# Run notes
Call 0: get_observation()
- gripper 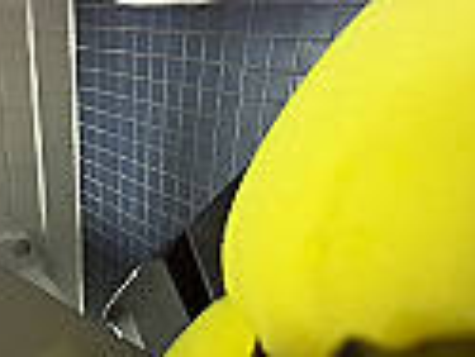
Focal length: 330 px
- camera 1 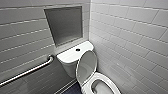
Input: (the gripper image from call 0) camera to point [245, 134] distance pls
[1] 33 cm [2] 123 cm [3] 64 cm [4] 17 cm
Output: [3] 64 cm
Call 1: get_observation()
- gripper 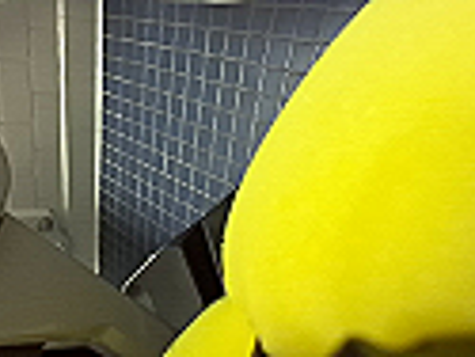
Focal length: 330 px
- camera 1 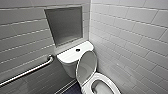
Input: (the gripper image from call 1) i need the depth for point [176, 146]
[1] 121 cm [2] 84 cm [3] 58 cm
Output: [2] 84 cm
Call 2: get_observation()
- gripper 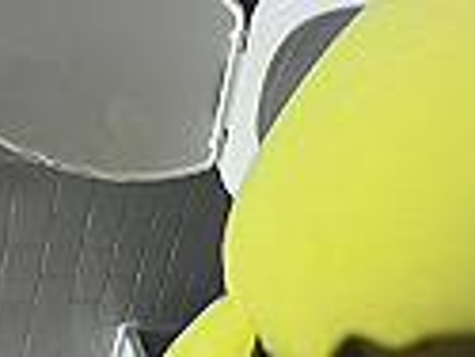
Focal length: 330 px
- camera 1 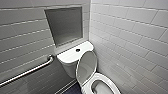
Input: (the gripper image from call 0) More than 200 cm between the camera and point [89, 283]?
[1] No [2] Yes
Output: [1] No
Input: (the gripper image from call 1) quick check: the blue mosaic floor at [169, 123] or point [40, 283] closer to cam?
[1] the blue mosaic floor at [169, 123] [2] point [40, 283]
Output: [2] point [40, 283]
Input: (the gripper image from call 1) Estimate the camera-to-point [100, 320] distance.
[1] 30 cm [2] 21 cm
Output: [2] 21 cm
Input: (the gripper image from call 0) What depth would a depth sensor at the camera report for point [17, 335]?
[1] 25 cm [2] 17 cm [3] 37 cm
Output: [2] 17 cm
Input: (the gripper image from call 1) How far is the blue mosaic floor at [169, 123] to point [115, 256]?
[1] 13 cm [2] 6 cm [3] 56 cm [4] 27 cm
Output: [3] 56 cm
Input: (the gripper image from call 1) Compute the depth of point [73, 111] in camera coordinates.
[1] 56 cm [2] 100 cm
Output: [2] 100 cm
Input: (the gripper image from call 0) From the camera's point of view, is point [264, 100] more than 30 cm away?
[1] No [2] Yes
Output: [2] Yes
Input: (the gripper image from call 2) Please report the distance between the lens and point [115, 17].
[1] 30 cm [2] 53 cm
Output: [2] 53 cm
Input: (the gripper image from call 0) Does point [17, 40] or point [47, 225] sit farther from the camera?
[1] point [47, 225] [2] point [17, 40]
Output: [1] point [47, 225]
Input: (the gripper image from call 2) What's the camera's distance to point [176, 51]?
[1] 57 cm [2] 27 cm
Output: [1] 57 cm
